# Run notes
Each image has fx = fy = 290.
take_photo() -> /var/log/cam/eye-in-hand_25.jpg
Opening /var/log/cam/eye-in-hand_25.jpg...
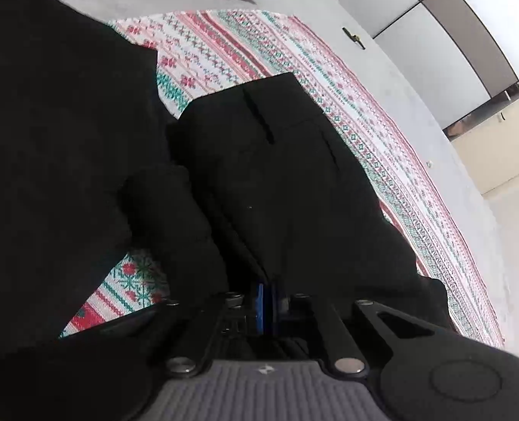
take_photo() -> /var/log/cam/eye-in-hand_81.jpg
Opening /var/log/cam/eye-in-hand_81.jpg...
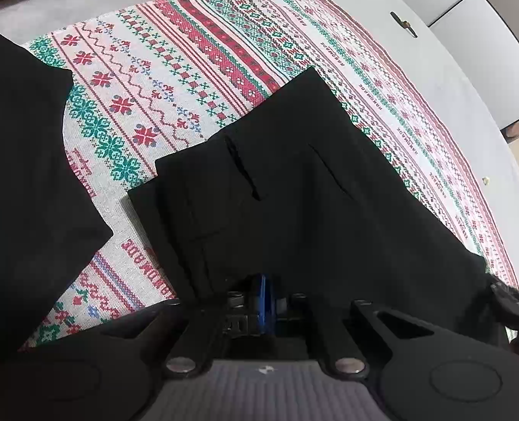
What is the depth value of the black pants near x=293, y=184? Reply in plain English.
Approximately 18.0 cm.

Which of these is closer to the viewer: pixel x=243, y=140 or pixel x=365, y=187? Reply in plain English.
It looks like pixel x=243, y=140 is nearer.

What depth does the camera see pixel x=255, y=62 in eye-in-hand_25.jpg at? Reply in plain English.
It's roughly 30.9 cm from the lens.

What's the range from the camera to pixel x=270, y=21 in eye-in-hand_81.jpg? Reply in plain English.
Its depth is about 26.0 cm.

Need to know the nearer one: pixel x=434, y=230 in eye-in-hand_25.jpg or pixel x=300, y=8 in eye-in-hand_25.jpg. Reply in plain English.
Closer: pixel x=434, y=230 in eye-in-hand_25.jpg

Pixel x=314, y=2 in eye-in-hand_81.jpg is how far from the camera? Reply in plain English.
Maybe 34.0 cm.

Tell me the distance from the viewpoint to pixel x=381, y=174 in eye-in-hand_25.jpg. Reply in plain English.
About 37.3 cm from the camera.

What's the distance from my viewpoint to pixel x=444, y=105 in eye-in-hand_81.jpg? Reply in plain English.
44.2 cm, roughly.

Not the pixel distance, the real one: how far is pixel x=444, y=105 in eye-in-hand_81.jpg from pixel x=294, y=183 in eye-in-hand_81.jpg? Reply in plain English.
approx 46.9 cm

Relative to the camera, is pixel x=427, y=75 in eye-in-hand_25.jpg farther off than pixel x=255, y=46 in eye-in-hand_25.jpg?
Yes

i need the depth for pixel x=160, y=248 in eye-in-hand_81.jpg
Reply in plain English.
Maybe 13.8 cm.

